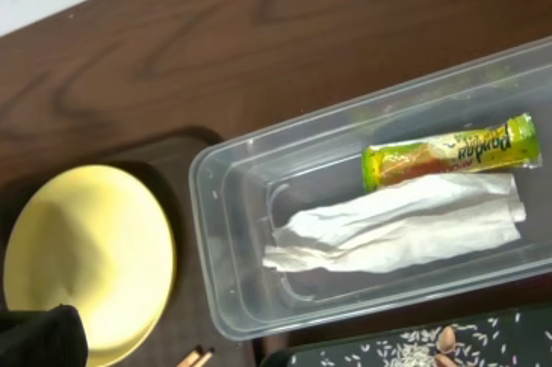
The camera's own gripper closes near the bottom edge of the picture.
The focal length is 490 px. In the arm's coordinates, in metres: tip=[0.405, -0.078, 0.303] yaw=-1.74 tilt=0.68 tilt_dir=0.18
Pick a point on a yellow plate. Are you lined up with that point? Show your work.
Yellow plate: at (91, 243)
Where the gripper would land if lowered straight down: (425, 292)
Gap right in the picture ≈ -0.316 m
Gap up in the picture ≈ 0.039 m
Picture right, in the arm's axes = (cos(yaw), sin(yaw)) = (cos(-1.74), sin(-1.74)) = (-0.168, -0.986)
Picture up, in the arm's axes = (-sin(yaw), cos(yaw)) = (0.986, -0.168)
Move = gap right × picture right + gap up × picture up = -0.316 × (-0.168, -0.986) + 0.039 × (0.986, -0.168) = (0.092, 0.305) m
New position = tip + move = (0.405, -0.078) + (0.092, 0.305) = (0.497, 0.227) m
Distance to move = √(0.092² + 0.305²) = 0.319 m
Lined up (within 0.02 m)? 0.319 ≥ 0.02, so no
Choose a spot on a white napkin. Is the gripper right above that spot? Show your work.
White napkin: at (440, 216)
Where the gripper would land if lowered straight down: (425, 292)
Gap right in the picture ≈ 0.014 m
Gap up in the picture ≈ 0.055 m
Picture right, in the arm's axes = (cos(yaw), sin(yaw)) = (cos(-1.74), sin(-1.74)) = (-0.168, -0.986)
Picture up, in the arm's axes = (-sin(yaw), cos(yaw)) = (0.986, -0.168)
Move = gap right × picture right + gap up × picture up = 0.014 × (-0.168, -0.986) + 0.055 × (0.986, -0.168) = (0.052, -0.023) m
New position = tip + move = (0.405, -0.078) + (0.052, -0.023) = (0.457, -0.101) m
Distance to move = √(0.052² + (-0.023)²) = 0.057 m
Lined up (within 0.02 m)? 0.057 ≥ 0.02, so no
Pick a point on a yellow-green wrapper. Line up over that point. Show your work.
Yellow-green wrapper: at (501, 145)
Where the gripper would land if lowered straight down: (425, 292)
Gap right in the picture ≈ 0.060 m
Gap up in the picture ≈ 0.108 m
Picture right, in the arm's axes = (cos(yaw), sin(yaw)) = (cos(-1.74), sin(-1.74)) = (-0.168, -0.986)
Picture up, in the arm's axes = (-sin(yaw), cos(yaw)) = (0.986, -0.168)
Move = gap right × picture right + gap up × picture up = 0.060 × (-0.168, -0.986) + 0.108 × (0.986, -0.168) = (0.096, -0.077) m
New position = tip + move = (0.405, -0.078) + (0.096, -0.077) = (0.501, -0.155) m
Distance to move = √(0.096² + (-0.077)²) = 0.123 m
Lined up before moving (within 0.02 m)? 0.123 ≥ 0.02, so no
